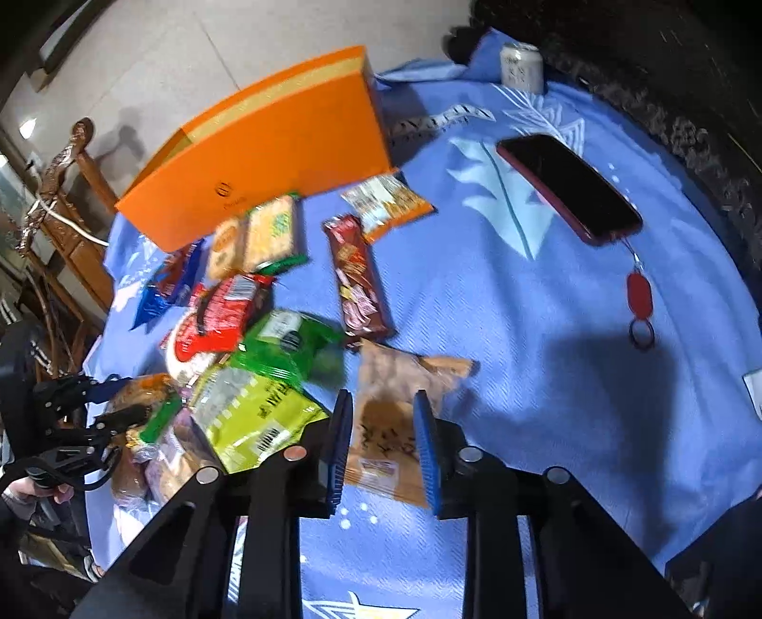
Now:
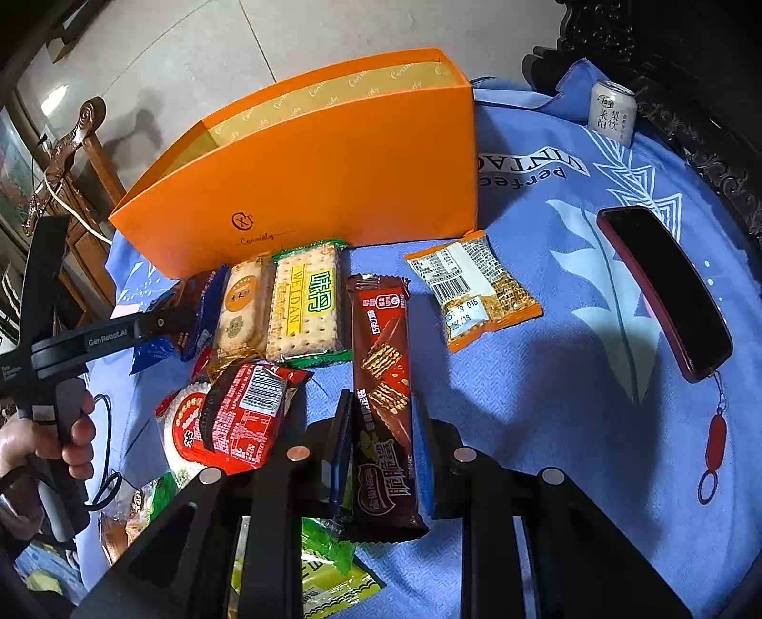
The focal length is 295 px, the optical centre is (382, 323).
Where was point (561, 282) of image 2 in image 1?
[455, 189]
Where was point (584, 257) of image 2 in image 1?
[476, 170]
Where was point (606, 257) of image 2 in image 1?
[498, 169]
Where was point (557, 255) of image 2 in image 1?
[453, 172]
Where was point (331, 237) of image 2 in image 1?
[287, 191]
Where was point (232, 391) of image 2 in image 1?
[219, 292]
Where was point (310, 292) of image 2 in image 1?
[274, 226]
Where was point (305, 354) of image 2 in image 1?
[271, 262]
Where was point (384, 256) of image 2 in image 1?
[327, 197]
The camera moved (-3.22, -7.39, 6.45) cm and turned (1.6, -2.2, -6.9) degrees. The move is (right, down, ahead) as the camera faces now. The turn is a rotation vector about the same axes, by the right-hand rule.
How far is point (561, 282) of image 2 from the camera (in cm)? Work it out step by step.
Match in image 1: (455, 189)
Lens distortion: too large to triangulate
Depth ≈ 16.5 cm
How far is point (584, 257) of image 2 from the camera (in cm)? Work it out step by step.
Match in image 1: (476, 170)
Lens distortion: too large to triangulate
Depth ≈ 16.8 cm
